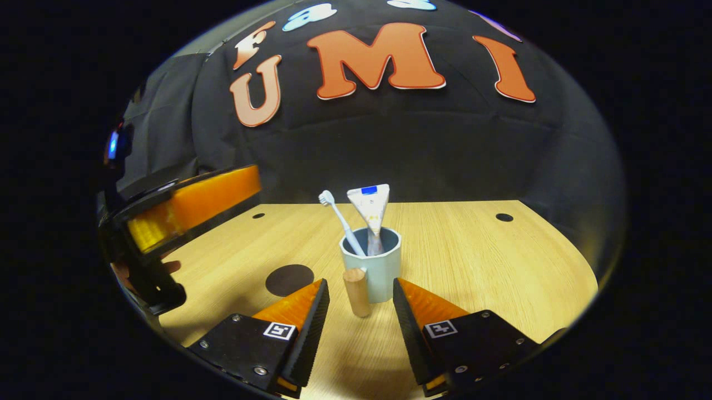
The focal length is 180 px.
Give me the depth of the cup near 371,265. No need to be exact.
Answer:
approx. 181 millimetres
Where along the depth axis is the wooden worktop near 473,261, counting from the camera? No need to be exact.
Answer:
approx. 253 millimetres
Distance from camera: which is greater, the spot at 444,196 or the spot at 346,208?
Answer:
the spot at 346,208
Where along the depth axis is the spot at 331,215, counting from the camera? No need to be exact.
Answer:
approx. 535 millimetres
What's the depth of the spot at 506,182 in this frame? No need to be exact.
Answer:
approx. 410 millimetres
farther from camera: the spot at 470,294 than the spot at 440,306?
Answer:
yes
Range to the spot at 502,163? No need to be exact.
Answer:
approx. 382 millimetres
